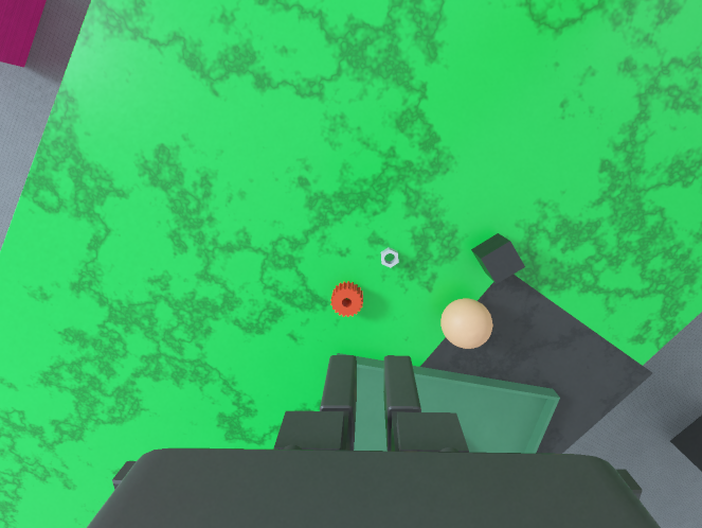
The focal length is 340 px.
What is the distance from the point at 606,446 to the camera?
1.53 metres

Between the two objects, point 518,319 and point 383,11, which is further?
point 518,319

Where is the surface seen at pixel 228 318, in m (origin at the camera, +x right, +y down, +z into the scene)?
(-0.154, 0.069, 0.433)

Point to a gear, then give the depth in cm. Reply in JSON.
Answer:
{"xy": [346, 304], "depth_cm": 40.5}

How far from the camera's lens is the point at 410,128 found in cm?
35.4

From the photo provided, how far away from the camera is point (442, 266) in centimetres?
40.0

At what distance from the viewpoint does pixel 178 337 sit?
0.44 metres

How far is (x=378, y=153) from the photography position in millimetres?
363

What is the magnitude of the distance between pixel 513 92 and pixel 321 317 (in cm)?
32.5

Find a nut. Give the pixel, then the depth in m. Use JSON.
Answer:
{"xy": [389, 263], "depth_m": 0.393}

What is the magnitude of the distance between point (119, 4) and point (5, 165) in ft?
4.43

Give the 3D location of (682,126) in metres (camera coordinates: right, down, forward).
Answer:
(0.343, -0.141, 0.342)

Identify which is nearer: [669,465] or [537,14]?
[537,14]

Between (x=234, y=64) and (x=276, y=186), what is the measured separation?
0.12 meters

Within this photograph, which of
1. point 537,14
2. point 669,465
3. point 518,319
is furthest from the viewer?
point 669,465

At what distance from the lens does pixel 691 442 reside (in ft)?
4.71

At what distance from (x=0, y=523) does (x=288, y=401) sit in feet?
1.76

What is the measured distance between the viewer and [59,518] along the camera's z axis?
0.56m

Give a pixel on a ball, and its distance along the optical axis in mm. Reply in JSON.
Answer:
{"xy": [466, 323], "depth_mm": 364}

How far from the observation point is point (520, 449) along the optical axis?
47.8 centimetres

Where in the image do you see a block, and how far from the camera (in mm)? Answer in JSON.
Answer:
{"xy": [498, 258], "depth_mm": 358}
